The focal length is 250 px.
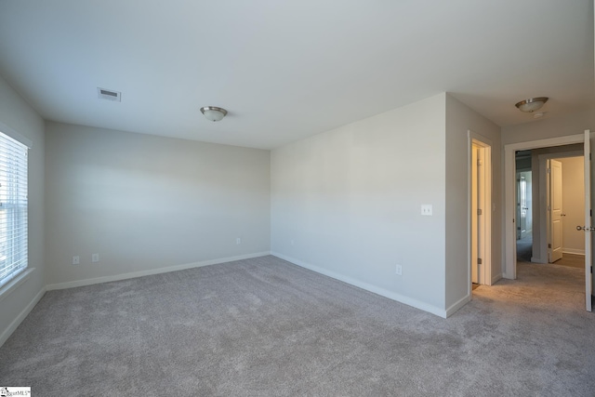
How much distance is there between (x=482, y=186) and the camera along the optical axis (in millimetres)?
3779

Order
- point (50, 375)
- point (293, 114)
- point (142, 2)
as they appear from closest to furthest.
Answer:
point (142, 2) → point (50, 375) → point (293, 114)

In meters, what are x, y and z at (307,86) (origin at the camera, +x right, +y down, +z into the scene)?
(0.10, -1.15, 2.62)

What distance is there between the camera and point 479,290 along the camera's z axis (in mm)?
3553

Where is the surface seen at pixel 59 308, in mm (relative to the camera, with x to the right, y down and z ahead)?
(-2838, 1311, 3035)

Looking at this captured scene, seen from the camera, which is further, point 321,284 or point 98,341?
point 321,284

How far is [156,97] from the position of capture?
9.39 ft

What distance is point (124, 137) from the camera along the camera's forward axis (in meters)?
4.23

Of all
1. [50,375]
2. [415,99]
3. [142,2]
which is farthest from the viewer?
[415,99]

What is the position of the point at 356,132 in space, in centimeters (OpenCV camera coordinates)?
(89, -99, 381)

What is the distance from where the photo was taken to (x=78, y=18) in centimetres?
161

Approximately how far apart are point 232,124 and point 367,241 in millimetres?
2674

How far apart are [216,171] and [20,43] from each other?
3.39 m

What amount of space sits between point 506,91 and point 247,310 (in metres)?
3.74

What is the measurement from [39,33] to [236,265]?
13.5 feet

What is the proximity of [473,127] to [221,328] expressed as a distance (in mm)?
3863

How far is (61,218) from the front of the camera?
147 inches

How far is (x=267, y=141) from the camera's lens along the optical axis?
509 centimetres

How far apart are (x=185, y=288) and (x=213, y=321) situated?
1237 millimetres

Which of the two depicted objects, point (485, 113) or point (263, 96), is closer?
point (263, 96)

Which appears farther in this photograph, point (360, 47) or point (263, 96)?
point (263, 96)

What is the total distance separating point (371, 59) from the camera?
210 cm

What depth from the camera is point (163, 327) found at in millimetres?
2584
